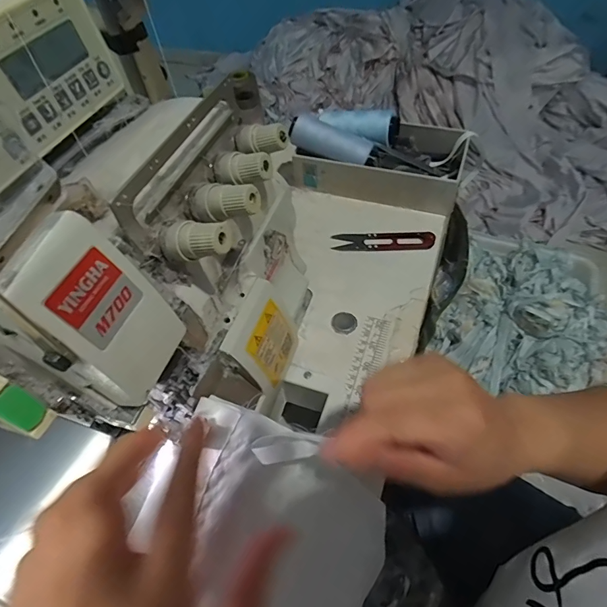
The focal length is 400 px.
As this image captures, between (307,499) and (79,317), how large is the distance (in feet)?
0.58

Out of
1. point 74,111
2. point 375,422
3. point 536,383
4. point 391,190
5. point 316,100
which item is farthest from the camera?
point 316,100

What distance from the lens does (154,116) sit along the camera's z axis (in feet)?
0.94

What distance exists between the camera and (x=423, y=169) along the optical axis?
528 mm

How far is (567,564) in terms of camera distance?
0.882ft

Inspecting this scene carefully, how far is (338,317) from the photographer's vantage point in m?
0.42

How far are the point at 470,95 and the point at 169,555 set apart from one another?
7.143ft

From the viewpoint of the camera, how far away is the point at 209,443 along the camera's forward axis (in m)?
0.24

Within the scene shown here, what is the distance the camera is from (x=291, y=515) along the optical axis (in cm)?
24.9

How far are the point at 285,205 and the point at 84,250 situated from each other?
25.7cm

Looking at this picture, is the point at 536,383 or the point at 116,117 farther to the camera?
the point at 536,383

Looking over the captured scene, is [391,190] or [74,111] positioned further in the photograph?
[391,190]

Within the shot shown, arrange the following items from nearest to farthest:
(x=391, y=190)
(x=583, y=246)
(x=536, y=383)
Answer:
(x=391, y=190) < (x=536, y=383) < (x=583, y=246)

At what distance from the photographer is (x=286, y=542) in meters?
0.21

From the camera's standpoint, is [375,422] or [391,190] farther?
[391,190]

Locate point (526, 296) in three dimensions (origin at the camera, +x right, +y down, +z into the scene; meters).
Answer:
(0.452, -0.013, 0.817)

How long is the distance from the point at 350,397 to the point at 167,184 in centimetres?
24.3

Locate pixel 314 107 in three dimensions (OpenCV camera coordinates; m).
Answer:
(0.052, -0.975, 2.002)

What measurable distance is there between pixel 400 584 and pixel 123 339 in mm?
1005

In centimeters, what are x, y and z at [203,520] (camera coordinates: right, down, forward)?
(-5.4, 11.8, 21.9)

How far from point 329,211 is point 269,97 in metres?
1.75

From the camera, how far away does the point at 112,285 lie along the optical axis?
177 mm

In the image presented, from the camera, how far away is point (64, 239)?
16.3cm
